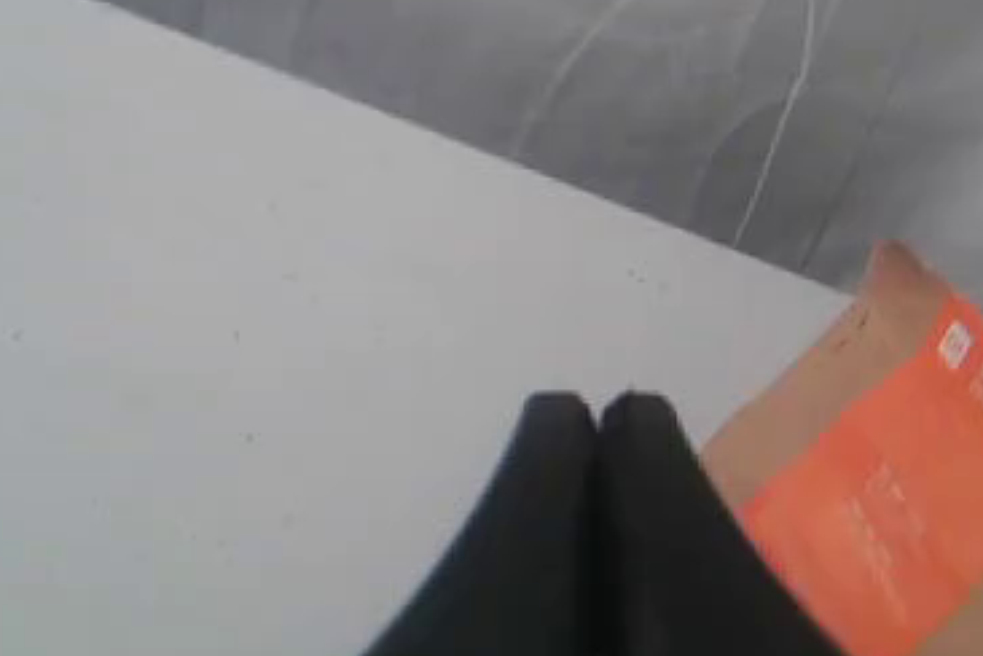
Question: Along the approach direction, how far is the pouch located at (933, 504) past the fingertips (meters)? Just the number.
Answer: 0.173

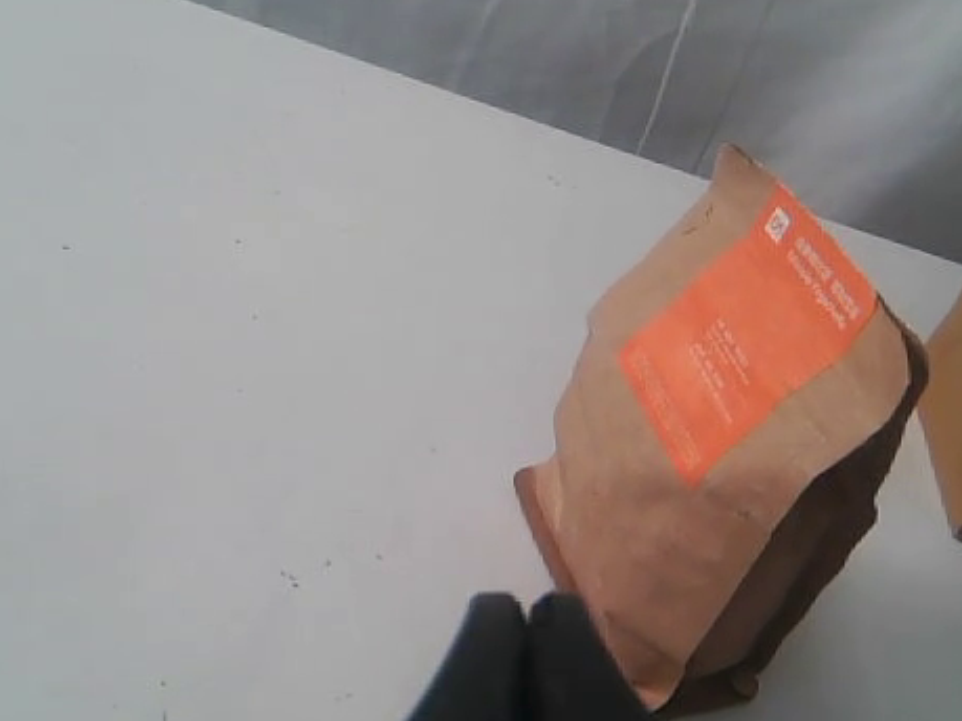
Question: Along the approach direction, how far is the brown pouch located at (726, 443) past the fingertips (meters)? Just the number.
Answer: 0.203

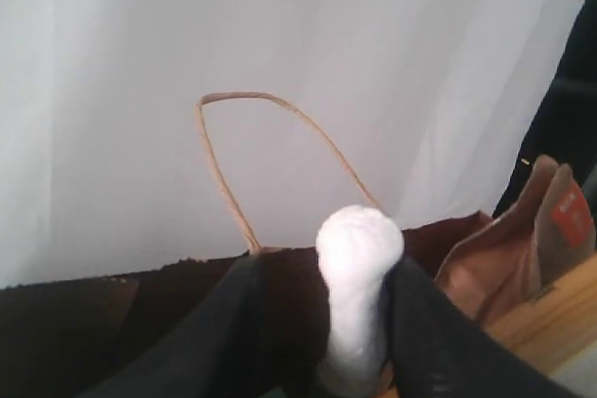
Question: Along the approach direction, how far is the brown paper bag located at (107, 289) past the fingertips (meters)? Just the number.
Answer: 0.019

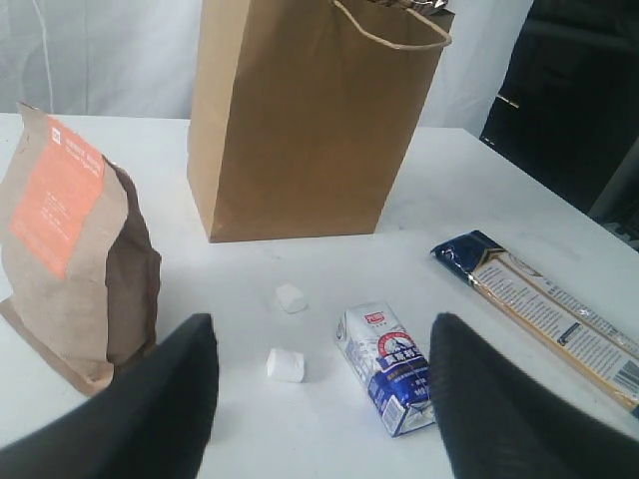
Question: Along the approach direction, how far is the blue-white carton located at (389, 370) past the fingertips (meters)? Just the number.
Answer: 0.220

